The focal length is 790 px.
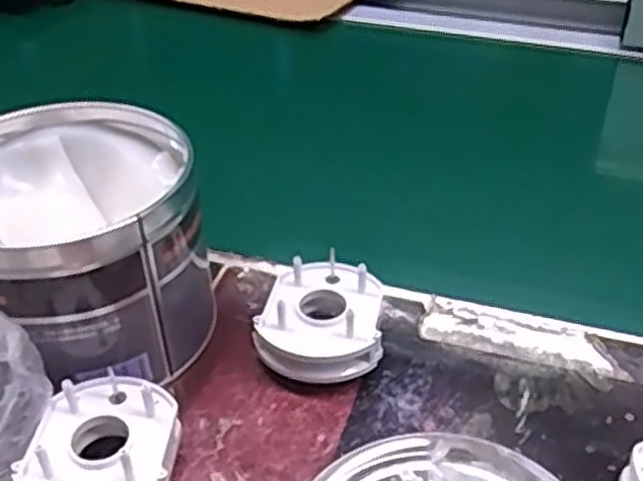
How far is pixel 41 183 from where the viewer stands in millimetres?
427

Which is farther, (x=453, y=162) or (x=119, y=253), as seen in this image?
(x=453, y=162)

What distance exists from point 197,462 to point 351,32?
59.5 cm

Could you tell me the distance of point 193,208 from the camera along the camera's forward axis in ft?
1.248

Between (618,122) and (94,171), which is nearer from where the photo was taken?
(94,171)

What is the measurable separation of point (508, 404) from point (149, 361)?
17.6 cm

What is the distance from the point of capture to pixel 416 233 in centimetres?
107.6

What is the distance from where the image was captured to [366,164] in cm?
102.2

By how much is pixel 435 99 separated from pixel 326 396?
2.007ft

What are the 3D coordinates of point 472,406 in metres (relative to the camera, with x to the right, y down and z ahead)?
(0.074, 0.082, 0.383)

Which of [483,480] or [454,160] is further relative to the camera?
[454,160]

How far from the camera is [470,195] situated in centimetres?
102.8

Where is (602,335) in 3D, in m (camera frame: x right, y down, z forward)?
(0.152, 0.051, 0.422)

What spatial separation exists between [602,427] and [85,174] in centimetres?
29.2

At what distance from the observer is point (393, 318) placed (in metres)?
0.430

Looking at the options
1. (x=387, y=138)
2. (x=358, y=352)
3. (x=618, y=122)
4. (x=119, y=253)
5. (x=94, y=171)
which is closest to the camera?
(x=119, y=253)

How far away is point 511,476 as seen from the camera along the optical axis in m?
0.346

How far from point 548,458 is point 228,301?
0.195 metres

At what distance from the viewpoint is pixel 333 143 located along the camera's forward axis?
3.329ft

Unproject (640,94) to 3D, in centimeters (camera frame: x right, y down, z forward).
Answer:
(30.7, -14.0, 75.9)

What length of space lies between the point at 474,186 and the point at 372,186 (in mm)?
133

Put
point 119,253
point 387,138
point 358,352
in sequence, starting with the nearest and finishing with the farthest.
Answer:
point 119,253
point 358,352
point 387,138

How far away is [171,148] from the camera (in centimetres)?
41.6
